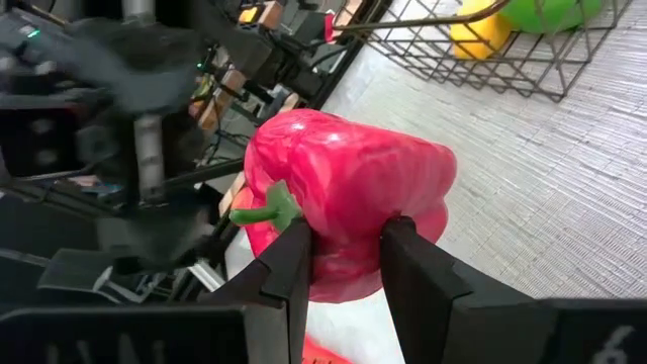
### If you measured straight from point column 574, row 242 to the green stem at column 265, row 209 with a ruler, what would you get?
0.202 m

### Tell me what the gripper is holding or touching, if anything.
The gripper is holding a red bell pepper.

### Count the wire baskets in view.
There is one wire basket.

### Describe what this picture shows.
A black two-fingered gripper holds a shiny red bell pepper with a green stem above a light textured surface, with a wire basket holding yellow and green items at the top and dark equipment on the left.

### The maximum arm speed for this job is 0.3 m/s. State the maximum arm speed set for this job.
The maximum arm speed is 0.3 m/s.

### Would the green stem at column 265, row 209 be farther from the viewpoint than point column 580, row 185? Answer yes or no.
no

